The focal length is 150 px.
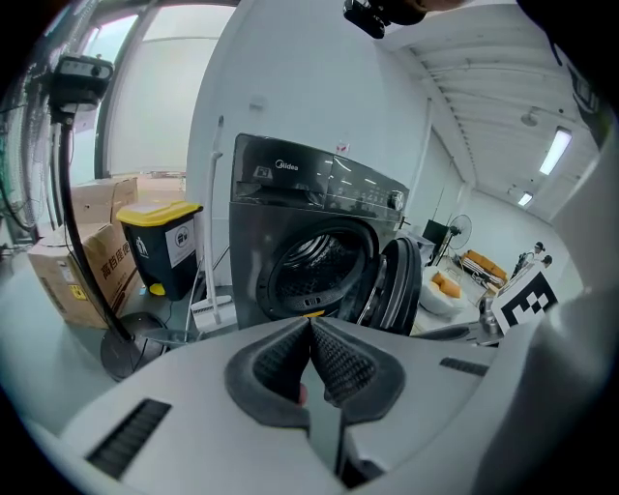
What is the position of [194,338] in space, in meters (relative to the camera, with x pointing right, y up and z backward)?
(-0.581, -0.492, -0.566)

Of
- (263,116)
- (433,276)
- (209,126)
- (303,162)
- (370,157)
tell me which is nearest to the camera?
(303,162)

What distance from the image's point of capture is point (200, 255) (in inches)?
36.55

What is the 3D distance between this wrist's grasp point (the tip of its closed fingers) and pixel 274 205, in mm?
256

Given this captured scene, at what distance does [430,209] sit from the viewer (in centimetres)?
271.1

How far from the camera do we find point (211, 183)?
44.2 centimetres

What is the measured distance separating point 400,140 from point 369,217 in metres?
1.684

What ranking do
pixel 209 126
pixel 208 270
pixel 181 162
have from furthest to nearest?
pixel 181 162 > pixel 209 126 > pixel 208 270

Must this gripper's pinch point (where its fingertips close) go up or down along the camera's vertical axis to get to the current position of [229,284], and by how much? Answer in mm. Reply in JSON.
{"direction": "down", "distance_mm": 258}

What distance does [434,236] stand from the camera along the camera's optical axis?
225.4 cm

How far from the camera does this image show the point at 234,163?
0.248 m

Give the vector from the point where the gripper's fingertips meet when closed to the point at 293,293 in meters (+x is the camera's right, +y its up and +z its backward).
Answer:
(-0.066, -0.153, -0.478)

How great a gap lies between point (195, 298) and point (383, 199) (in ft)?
3.511

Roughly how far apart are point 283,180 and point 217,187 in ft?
2.718

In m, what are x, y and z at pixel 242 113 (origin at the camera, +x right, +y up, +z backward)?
(-0.420, 0.841, -0.712)

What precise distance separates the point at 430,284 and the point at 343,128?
7.358 ft

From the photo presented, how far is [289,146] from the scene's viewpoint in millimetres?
269

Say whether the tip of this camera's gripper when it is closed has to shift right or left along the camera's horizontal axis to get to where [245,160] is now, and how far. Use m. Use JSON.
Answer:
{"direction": "left", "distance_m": 0.130}

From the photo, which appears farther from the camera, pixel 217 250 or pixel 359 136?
pixel 359 136

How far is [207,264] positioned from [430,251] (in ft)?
7.410

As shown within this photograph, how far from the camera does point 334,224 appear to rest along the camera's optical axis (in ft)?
1.300

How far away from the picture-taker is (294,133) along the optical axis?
91.0cm

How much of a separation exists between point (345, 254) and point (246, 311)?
1.533ft

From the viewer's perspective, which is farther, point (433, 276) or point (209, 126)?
point (433, 276)

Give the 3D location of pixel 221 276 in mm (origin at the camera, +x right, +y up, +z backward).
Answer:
(-621, -232, -951)

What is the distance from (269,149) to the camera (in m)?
0.259

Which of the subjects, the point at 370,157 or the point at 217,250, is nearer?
the point at 217,250
